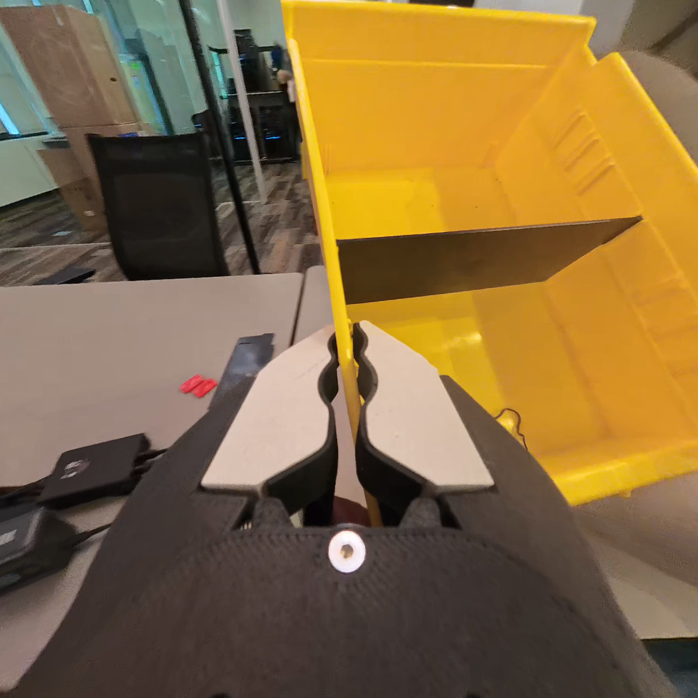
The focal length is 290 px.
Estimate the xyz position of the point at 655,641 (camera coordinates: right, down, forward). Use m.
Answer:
(0.268, 0.255, 0.256)

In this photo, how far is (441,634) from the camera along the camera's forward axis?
4.1 centimetres

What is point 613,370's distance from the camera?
20.6 centimetres

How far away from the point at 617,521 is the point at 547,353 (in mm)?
240

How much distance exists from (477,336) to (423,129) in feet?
0.570

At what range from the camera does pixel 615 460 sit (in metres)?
0.156

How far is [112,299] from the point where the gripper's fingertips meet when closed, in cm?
86.0

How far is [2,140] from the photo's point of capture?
405.7 centimetres

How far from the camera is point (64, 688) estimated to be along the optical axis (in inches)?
1.46

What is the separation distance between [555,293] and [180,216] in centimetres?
108.2

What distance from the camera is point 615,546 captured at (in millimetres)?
295

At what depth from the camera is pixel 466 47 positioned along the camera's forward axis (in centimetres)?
19.8

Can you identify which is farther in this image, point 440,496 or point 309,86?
point 309,86

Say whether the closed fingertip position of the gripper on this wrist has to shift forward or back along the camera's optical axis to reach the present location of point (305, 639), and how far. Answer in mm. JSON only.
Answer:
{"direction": "back", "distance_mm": 103}

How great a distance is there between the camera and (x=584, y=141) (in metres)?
0.210

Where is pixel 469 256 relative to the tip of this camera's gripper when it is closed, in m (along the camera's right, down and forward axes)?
(0.076, -0.049, 0.043)

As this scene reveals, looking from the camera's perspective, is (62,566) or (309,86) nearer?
(309,86)

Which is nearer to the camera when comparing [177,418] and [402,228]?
[402,228]

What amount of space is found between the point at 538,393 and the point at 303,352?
0.194 metres

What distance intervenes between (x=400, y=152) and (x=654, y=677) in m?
0.302

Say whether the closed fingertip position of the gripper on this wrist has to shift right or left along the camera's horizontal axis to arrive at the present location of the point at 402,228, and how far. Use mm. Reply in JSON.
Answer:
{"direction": "right", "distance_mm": 45}

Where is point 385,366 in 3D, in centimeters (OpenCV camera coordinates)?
(1.2, 0.6, 9.8)

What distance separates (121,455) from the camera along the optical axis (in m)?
0.383

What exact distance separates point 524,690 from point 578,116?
309mm

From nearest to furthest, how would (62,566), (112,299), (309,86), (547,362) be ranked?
(309,86) → (547,362) → (62,566) → (112,299)

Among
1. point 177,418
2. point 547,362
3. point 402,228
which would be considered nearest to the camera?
point 547,362

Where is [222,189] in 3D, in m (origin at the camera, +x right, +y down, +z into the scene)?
(-1.984, -2.497, 4.586)
